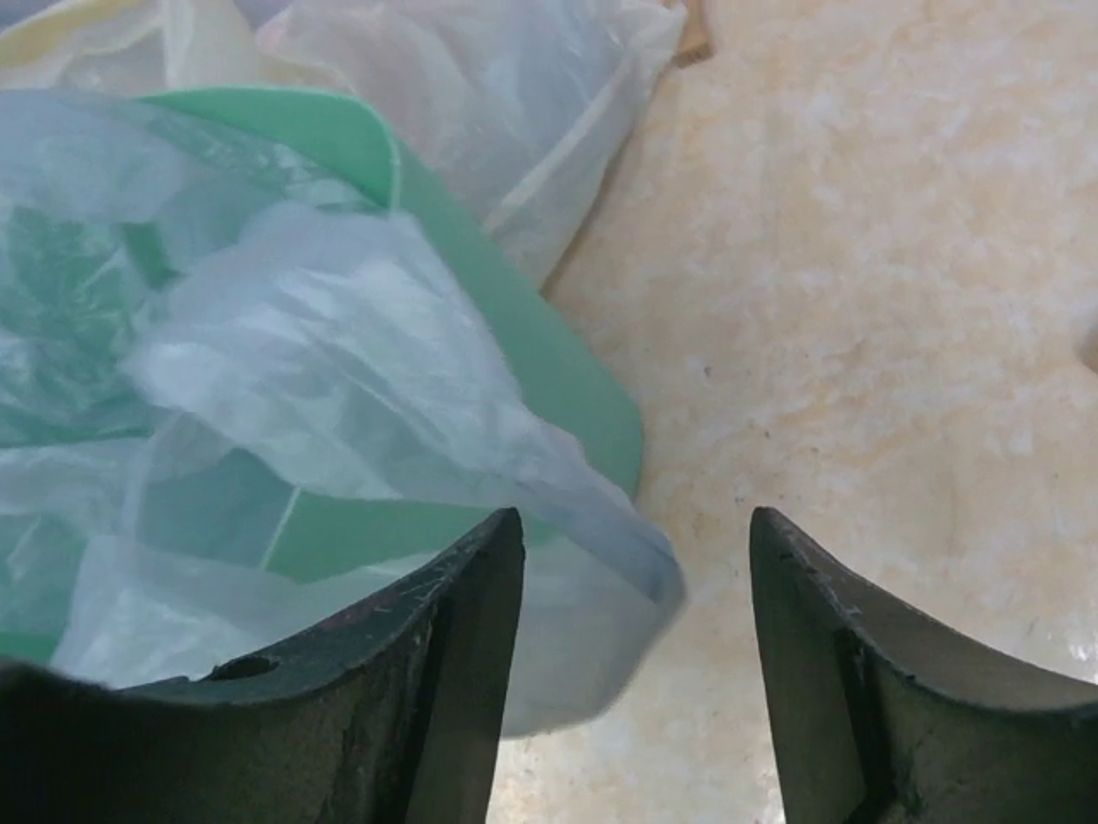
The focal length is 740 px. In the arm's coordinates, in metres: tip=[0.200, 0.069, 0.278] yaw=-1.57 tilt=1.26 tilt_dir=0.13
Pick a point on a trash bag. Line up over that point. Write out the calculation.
Trash bag: at (211, 344)
Going straight down, the gripper lands at: (824, 631)
Error right in the image ~ -0.101 m
Error up in the image ~ 0.045 m
Image right, in the arm's axes = (cos(yaw), sin(yaw)) = (cos(-1.57), sin(-1.57)) = (0.001, -1.000)
Image up, in the arm's axes = (-sin(yaw), cos(yaw)) = (1.000, 0.001)
Move = error right * image right + error up * image up = -0.101 * (0.001, -1.000) + 0.045 * (1.000, 0.001) = (0.045, 0.101) m
New position = tip + move = (0.200, 0.069) + (0.045, 0.101) = (0.245, 0.170) m
Distance to move = sqrt(0.045**2 + 0.101**2) = 0.111 m
Already lined up (within 0.02 m)? 0.111 >= 0.02, so no
